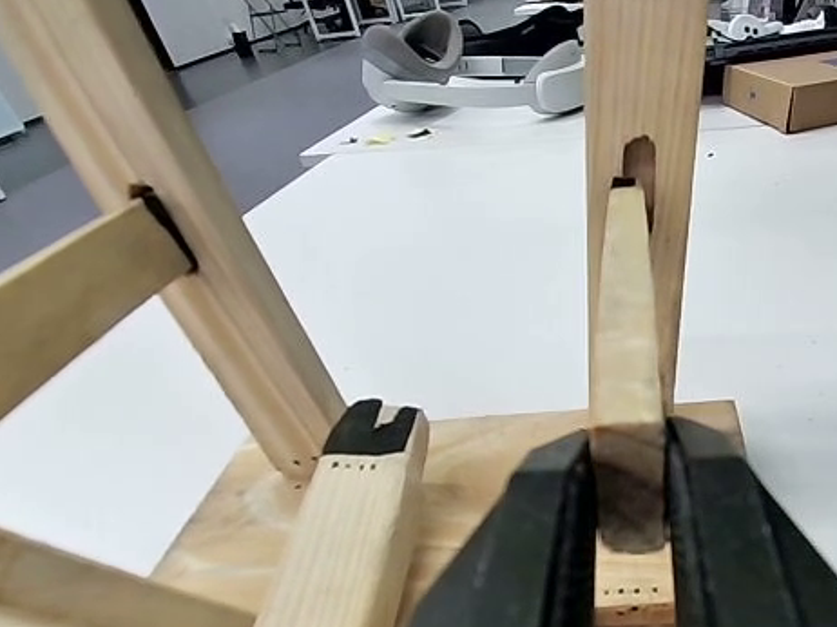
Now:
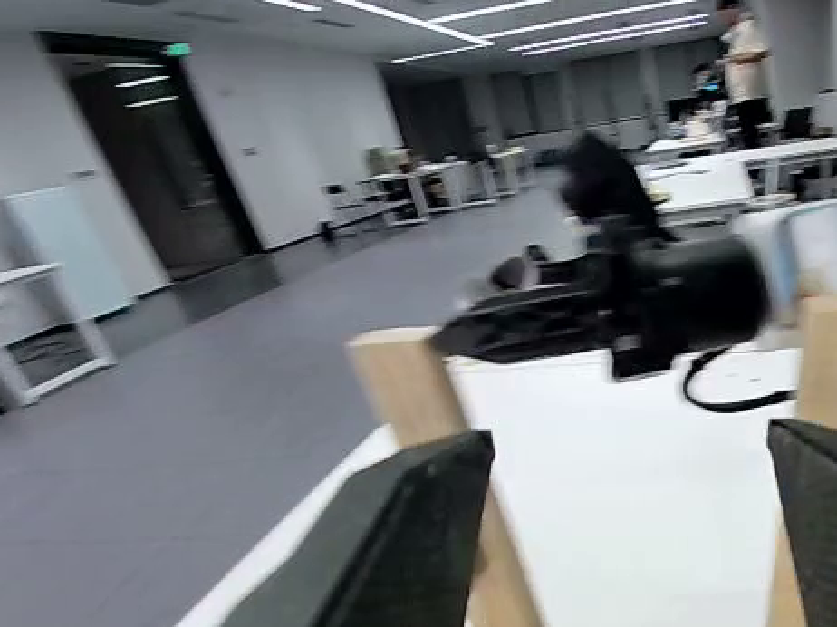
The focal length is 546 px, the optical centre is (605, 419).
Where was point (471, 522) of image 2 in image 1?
on the gripper
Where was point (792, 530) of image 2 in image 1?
on the gripper
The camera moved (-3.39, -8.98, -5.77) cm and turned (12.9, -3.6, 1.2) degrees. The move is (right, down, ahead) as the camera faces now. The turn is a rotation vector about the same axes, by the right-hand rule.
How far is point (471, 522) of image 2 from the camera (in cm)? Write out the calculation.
Same point in image 1: it moves with the camera, so can't triangulate
Estimated depth ≈ 8.8 cm
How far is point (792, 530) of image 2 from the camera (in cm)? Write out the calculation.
Same point in image 1: it moves with the camera, so can't triangulate
Estimated depth ≈ 9.0 cm
